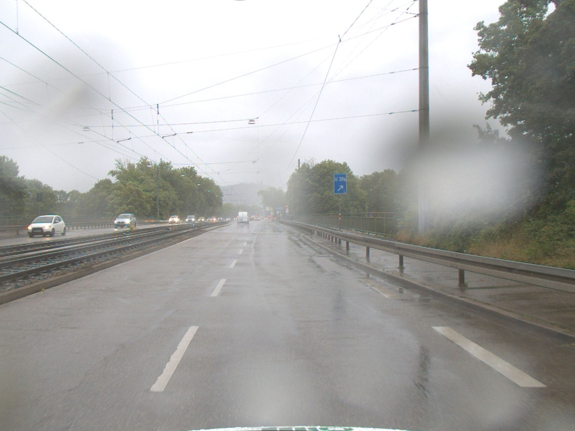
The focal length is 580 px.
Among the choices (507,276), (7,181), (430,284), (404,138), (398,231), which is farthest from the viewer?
(7,181)

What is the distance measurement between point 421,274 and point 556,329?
6.44 meters

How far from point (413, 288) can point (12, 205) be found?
169 ft

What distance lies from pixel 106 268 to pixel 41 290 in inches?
184

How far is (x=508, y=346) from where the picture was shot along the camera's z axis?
6955 mm

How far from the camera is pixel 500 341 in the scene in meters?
7.20

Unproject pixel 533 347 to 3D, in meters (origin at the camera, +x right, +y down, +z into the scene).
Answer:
(2.88, 1.48, 6.86)

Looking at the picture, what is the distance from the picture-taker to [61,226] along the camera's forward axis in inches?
1708

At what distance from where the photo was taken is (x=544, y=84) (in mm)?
15771

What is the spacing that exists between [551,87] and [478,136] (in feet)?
30.1

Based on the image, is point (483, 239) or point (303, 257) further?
point (303, 257)

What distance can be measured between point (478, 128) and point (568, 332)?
63.3ft

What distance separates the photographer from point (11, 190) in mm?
54076

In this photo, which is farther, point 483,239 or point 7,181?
point 7,181

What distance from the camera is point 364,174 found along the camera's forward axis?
90.4 ft

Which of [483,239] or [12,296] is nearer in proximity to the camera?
[12,296]

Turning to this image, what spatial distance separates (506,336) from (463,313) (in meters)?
1.71

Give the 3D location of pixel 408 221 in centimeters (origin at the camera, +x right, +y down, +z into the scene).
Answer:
(580, 27, 2807)

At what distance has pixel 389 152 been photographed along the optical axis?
27434mm

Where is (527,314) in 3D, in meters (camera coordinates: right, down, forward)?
(3.52, 1.38, 8.58)

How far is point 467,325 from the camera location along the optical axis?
8174 millimetres

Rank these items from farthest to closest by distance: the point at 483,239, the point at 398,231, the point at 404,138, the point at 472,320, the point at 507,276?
the point at 398,231, the point at 404,138, the point at 483,239, the point at 507,276, the point at 472,320

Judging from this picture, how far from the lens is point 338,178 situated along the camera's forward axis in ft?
91.0
